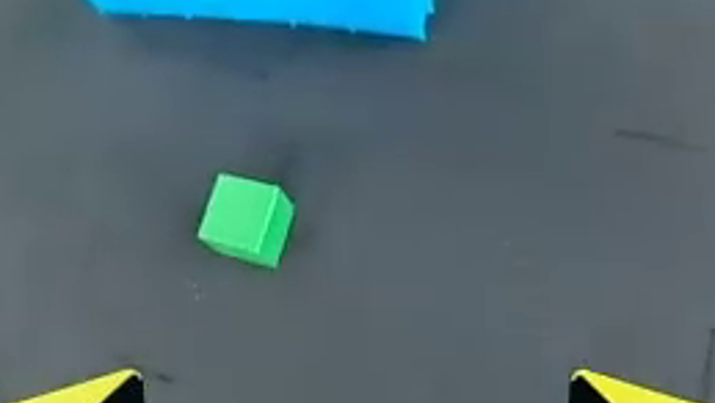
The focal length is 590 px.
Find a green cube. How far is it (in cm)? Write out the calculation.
Position in the image: (249, 219)
Opposite edges: (235, 256), (261, 181)
Size in the image = sqrt((261 - 235)**2 + (256 - 181)**2) = 79 px
Actual size ~ 3.4 cm
Distance from the camera = focal length * actual size / size in the image = 590 * 3.4 / 79 = 25.4 cm
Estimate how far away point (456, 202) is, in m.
0.259
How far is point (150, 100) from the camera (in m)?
0.306
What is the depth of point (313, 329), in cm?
24.6
